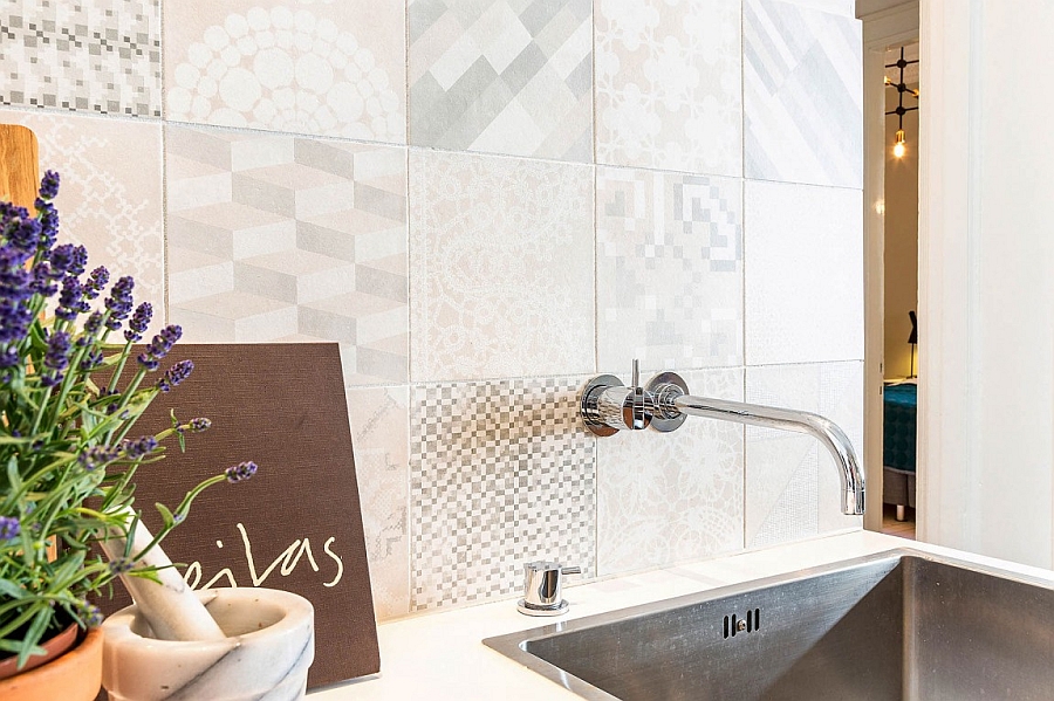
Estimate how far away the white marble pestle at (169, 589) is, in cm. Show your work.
Edge pixels: (136, 521), (219, 640)
Actual size: about 9.2 cm
Size in pixels = sqrt((219 - 136)^2 + (640 - 521)^2) = 145 px
Focal length: about 910 px
Distance from the camera = focal length * actual size / size in pixels = 910 * 9.2 / 145 = 57.7 cm
